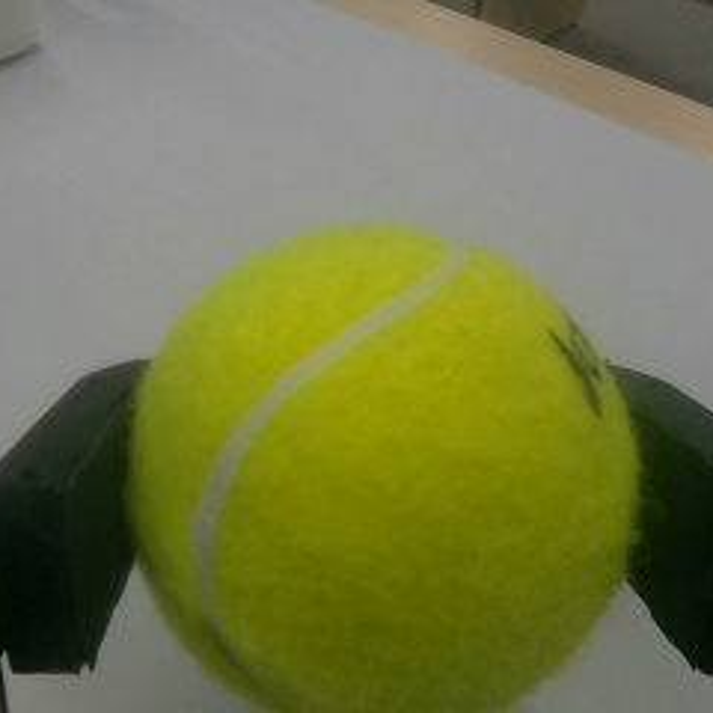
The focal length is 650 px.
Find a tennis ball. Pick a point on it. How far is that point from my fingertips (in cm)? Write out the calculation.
Where the fingertips would meet: at (358, 405), depth ~ 11.2 cm
Tennis ball: at (384, 453), depth ~ 6.6 cm
Ahead = object depth - fingertip depth = 6.6 - 11.2 = -4.6 cm
Right of the fingertips ~ -0.1 cm
Down from the fingertips ~ 0.1 cm
Distance = sqrt(ahead**2 + right**2 + down**2) = sqrt((-4.6)**2 + (-0.1)**2 + 0.1**2) = 4.6 cm
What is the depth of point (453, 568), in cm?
6.6
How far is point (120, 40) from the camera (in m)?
0.334
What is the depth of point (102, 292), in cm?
21.5
